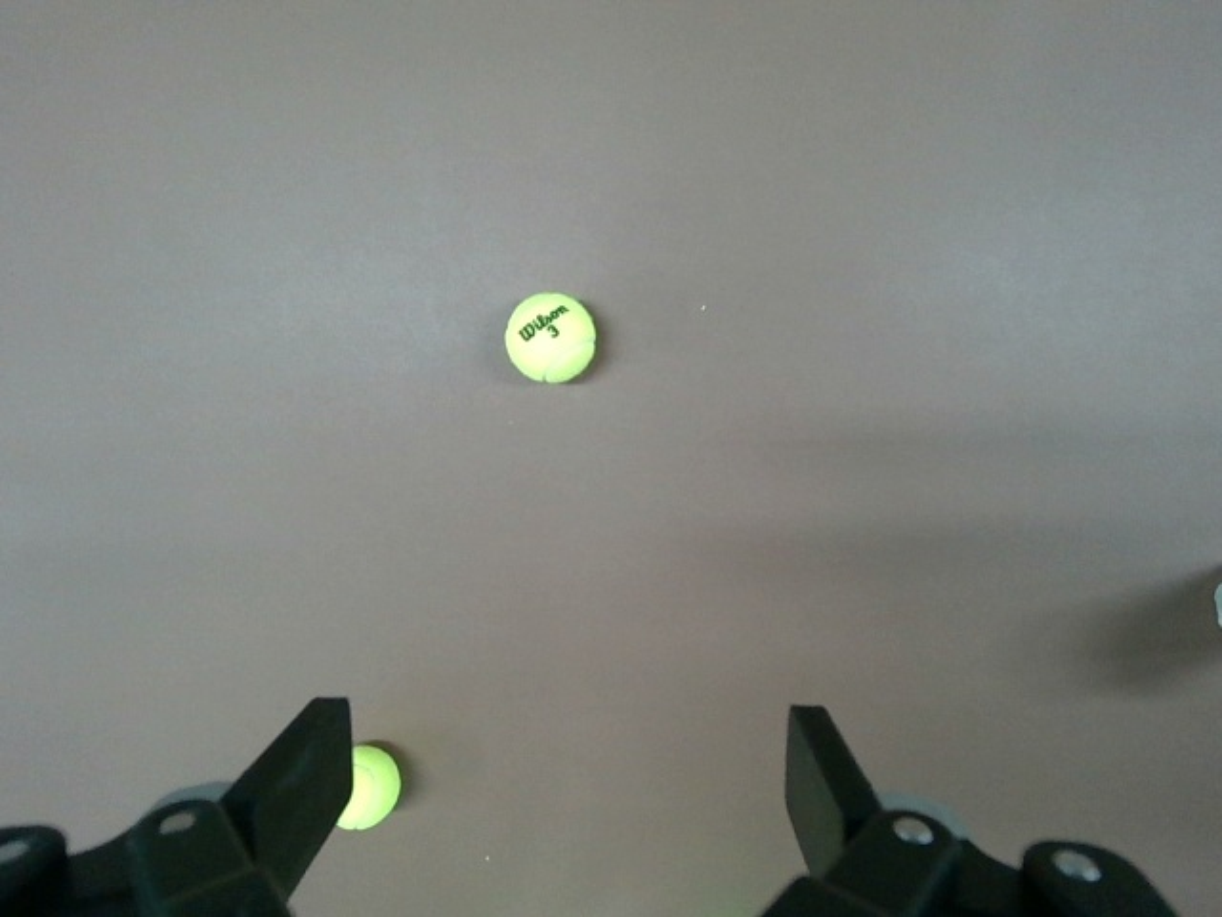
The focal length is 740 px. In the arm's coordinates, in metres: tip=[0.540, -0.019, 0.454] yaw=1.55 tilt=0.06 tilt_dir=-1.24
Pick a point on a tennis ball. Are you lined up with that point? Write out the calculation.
Tennis ball: at (548, 335)
Where the gripper would land: (634, 481)
Gap right in the picture: about -0.057 m
Gap up in the picture: about 0.118 m
Picture right, in the arm's axes = (cos(yaw), sin(yaw)) = (cos(1.55), sin(1.55)) = (0.021, 1.000)
Picture up, in the arm's axes = (-sin(yaw), cos(yaw)) = (-1.000, 0.021)
Move = gap right * picture right + gap up * picture up = -0.057 * (0.021, 1.000) + 0.118 * (-1.000, 0.021) = (-0.119, -0.055) m
Goal = tip + move = (0.540, -0.019) + (-0.119, -0.055) = (0.421, -0.074) m
Distance to move = sqrt((-0.119)^2 + (-0.055)^2) = 0.131 m
Lined up (within 0.02 m)? 0.131 >= 0.02, so no
